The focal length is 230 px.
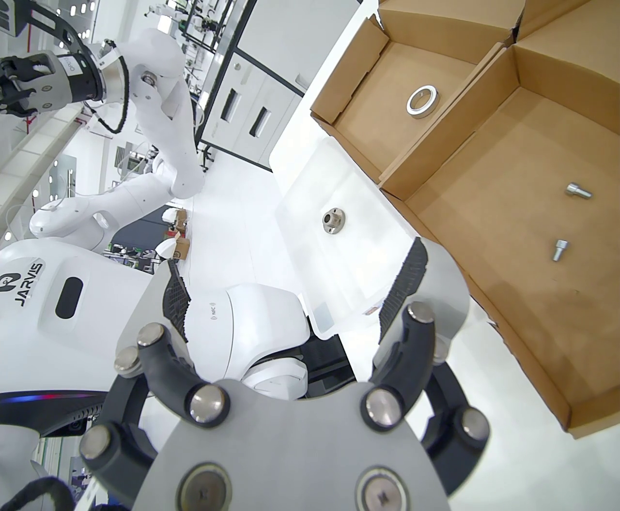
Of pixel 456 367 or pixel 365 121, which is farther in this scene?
pixel 365 121

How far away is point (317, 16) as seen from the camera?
76.2cm

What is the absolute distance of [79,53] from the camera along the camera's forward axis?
10.41 inches

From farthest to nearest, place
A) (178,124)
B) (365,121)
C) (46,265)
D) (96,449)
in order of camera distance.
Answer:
(365,121) > (178,124) > (46,265) > (96,449)

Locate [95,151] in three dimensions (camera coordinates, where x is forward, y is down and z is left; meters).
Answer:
(5.582, -2.327, 5.031)

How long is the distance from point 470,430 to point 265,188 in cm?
264.6

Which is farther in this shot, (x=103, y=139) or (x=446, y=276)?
(x=103, y=139)

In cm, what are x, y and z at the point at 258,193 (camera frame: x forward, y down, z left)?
(268.5, -59.9, 46.8)

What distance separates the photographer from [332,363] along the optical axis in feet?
1.897

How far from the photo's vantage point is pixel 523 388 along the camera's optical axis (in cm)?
21.7

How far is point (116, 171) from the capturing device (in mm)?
5631

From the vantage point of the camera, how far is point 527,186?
247 millimetres

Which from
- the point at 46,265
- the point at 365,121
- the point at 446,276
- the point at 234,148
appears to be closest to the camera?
the point at 446,276

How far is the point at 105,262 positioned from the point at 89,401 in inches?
8.63

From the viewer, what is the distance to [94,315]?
1.100 ft

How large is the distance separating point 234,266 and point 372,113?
2.615 metres

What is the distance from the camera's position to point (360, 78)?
0.500m

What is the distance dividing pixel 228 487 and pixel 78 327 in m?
0.404

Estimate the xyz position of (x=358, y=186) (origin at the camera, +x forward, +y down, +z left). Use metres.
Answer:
(0.462, -0.119, -0.117)

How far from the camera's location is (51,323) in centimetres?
29.1

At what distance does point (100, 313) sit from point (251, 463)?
41.9 cm

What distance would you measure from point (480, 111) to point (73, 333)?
0.623 meters
